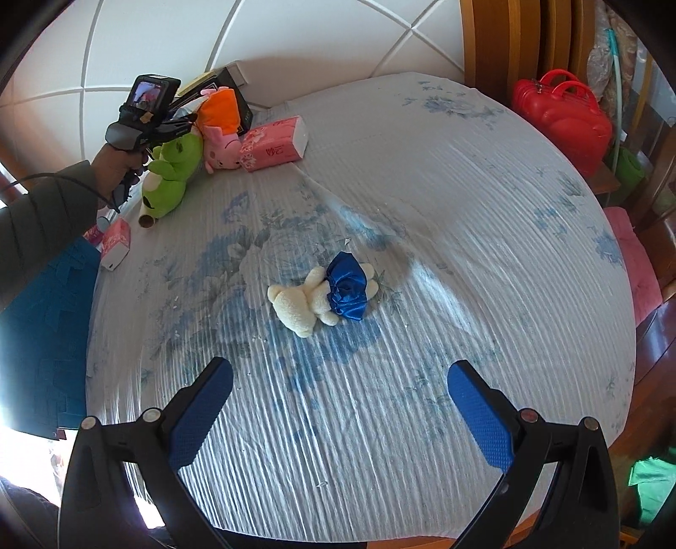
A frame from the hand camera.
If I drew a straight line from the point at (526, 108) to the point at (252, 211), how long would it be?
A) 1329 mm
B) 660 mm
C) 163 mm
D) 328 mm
B)
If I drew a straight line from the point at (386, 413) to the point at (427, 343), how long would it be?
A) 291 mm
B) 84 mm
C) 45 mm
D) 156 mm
B)
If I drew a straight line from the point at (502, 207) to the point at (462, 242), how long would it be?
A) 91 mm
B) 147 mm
A)
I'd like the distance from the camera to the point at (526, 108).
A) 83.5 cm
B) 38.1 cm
B)
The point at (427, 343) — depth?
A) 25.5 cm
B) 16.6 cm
A)
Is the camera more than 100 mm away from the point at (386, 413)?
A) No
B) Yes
B)
